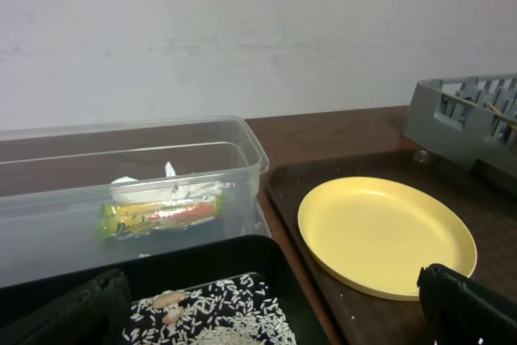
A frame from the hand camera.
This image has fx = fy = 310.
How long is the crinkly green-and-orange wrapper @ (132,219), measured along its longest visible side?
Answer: about 96 mm
